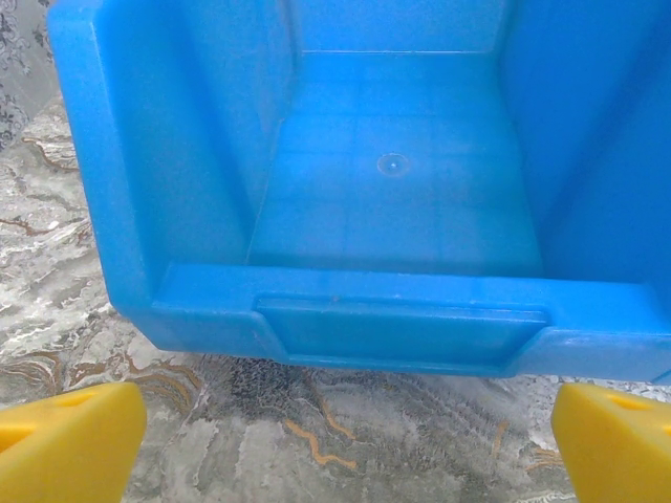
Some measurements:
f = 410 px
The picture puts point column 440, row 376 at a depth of 15 cm.
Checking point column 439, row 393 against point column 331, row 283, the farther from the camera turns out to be point column 439, row 393.
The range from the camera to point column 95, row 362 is 16 cm.
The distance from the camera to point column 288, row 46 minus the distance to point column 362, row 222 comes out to 5 cm.
